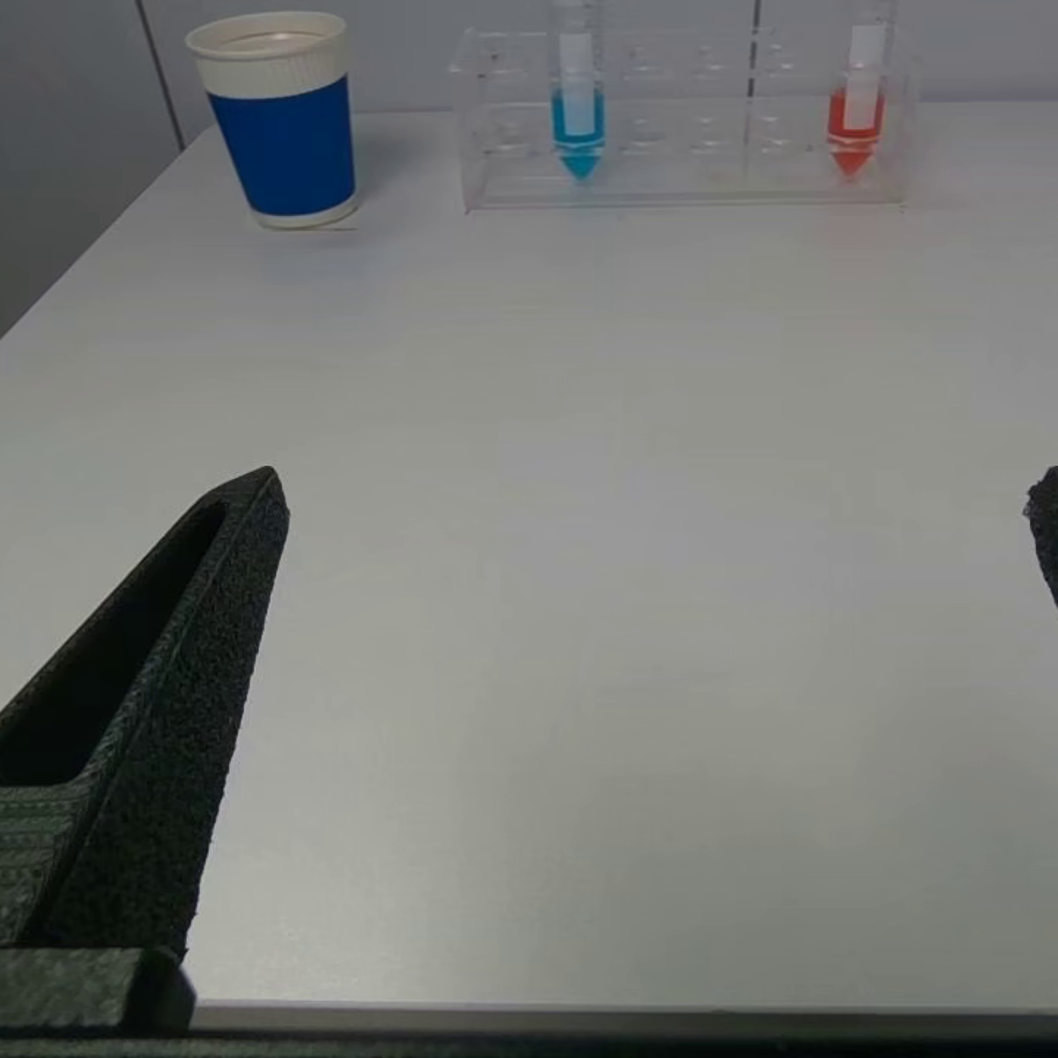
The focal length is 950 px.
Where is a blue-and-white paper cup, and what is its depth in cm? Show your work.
Position in the image: (271, 56)
Endpoints: (220, 124), (350, 116)
Size in pixels = sqrt((350 - 220)**2 + (124 - 116)**2) = 130 px
Actual size ~ 6.5 cm
Depth = focal length * actual size / size in pixels = 950 * 6.5 / 130 = 47.5 cm
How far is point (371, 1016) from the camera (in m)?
0.204
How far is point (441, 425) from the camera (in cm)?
36.6
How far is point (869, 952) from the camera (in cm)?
20.8
